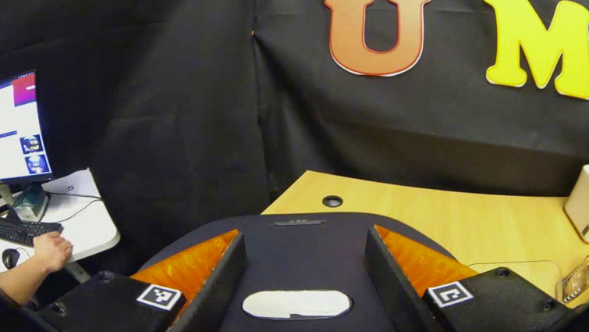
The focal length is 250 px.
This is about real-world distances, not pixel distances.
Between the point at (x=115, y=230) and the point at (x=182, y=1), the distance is 73.8 centimetres.
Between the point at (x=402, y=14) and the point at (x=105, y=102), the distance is 89.6 centimetres.
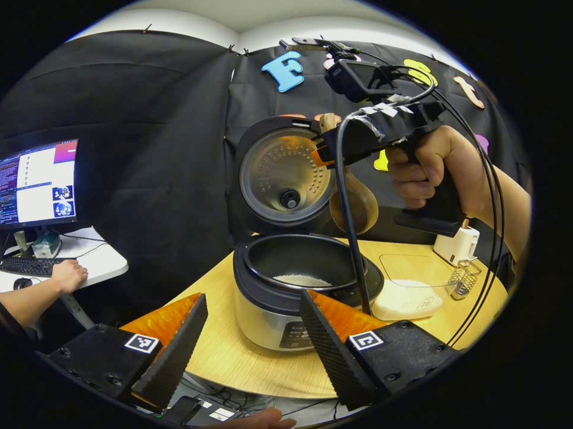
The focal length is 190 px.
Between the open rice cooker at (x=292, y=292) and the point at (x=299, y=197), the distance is 20.2 centimetres.
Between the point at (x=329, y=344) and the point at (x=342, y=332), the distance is 1.1 centimetres.
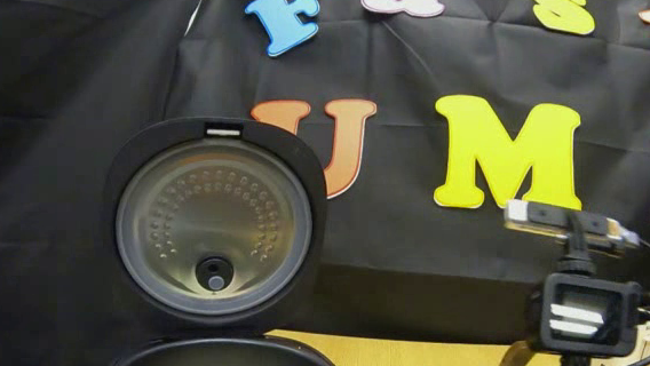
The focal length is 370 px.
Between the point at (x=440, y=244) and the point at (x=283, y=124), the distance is 46.7 centimetres.
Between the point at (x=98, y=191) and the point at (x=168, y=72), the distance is 41.8 centimetres.
